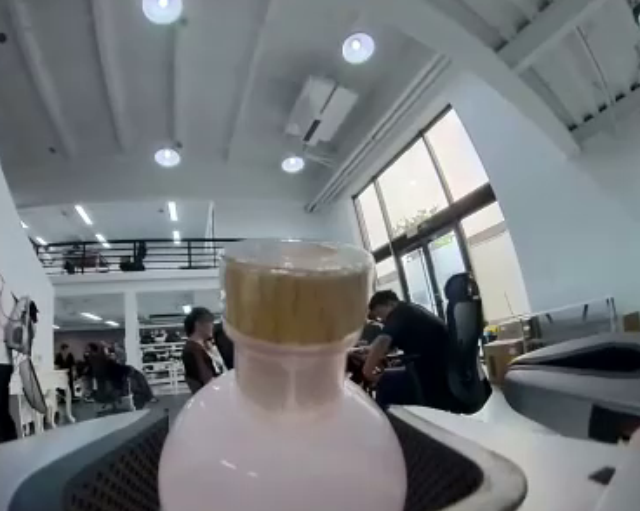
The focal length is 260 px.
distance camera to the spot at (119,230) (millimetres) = 5537
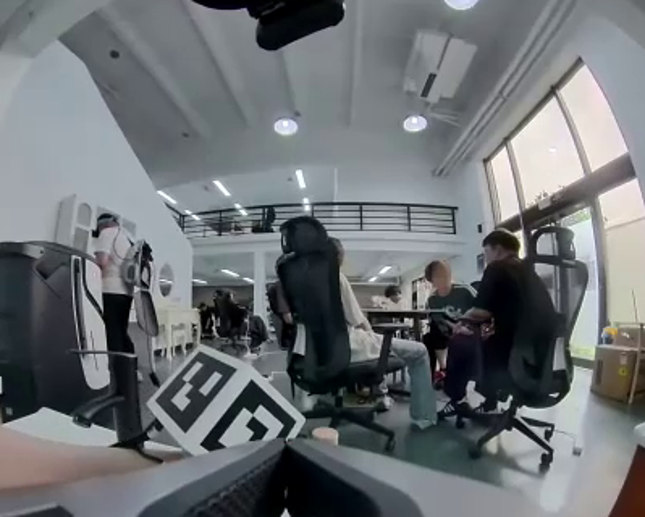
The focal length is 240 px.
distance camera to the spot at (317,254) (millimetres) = 1122
